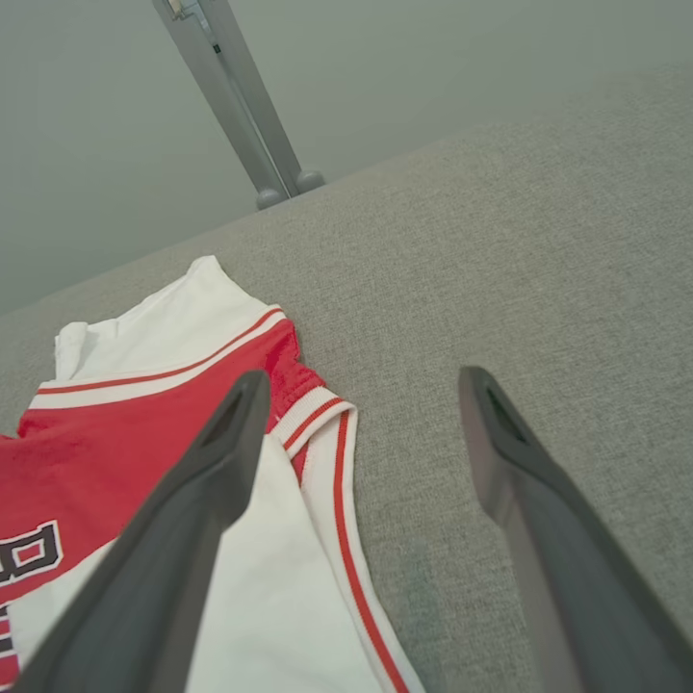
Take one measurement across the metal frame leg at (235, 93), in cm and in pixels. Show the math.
Physical size ≈ 7.5 cm
Edges: (210, 107), (262, 80)
Size in the image = √((262 − 210)² + (107 − 80)²) = 59 px
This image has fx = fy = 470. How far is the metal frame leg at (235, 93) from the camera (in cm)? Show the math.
Distance from the camera = focal length × physical size ÷ size in the image = 470 × 7.5 ÷ 59 = 59.7 cm
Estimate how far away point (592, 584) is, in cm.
6.1
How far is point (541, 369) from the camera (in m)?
0.20
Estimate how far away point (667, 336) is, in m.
0.19
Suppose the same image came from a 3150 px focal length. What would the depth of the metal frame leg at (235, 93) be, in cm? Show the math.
Distance from the camera = focal length × physical size ÷ size in the image = 3150 × 7.5 ÷ 59 = 400.4 cm
